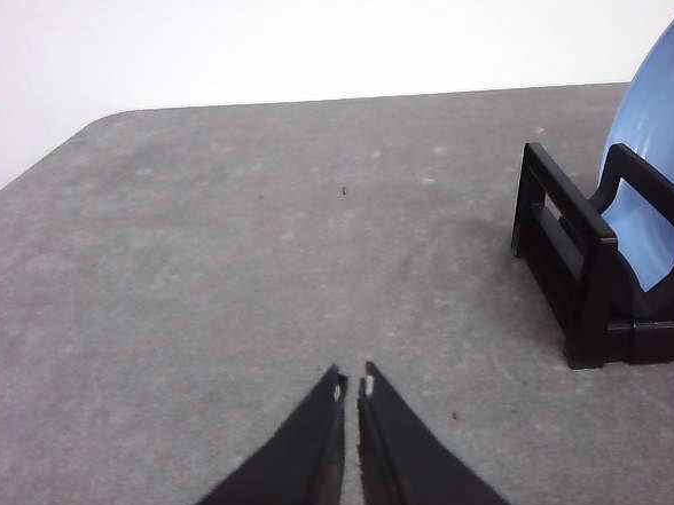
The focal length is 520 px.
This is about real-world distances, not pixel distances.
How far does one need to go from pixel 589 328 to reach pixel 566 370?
0.091 feet

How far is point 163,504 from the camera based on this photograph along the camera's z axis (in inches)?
8.97

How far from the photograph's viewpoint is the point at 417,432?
91 millimetres

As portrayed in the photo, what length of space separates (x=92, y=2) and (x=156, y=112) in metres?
0.148

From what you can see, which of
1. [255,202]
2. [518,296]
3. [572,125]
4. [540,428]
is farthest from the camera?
[572,125]

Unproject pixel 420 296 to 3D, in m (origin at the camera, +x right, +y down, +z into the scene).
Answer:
(0.054, 0.028, 0.334)

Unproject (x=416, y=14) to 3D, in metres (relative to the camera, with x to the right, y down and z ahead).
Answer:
(0.099, -0.297, 0.650)

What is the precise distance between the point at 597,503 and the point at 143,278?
12.11 inches

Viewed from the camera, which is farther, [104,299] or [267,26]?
[267,26]

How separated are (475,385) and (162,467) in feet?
0.515

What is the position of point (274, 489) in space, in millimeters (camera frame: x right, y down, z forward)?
(-9, 34, 75)

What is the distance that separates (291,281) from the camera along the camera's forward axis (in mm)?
360

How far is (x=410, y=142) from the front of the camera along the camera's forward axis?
0.556 meters

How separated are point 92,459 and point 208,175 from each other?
32.4 cm

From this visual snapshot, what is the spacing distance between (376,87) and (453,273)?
422mm

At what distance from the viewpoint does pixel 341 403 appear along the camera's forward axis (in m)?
0.102

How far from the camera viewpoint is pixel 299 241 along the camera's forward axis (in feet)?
1.322

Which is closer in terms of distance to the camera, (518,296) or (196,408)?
(196,408)

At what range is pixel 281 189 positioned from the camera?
48.3 cm

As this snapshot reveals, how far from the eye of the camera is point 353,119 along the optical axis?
63.5 centimetres

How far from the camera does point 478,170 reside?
0.485 m

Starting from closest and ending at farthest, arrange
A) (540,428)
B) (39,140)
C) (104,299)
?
1. (540,428)
2. (104,299)
3. (39,140)
